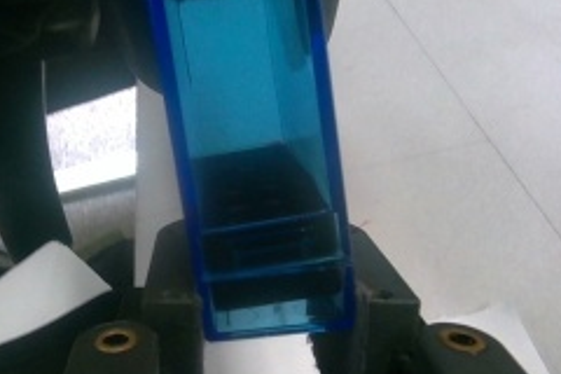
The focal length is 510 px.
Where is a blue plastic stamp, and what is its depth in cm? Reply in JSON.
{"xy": [255, 143], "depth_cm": 8.5}
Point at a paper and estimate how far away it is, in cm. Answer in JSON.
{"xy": [52, 284], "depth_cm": 30.5}
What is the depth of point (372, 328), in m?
0.075
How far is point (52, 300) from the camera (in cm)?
29.6
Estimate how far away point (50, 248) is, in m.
0.327
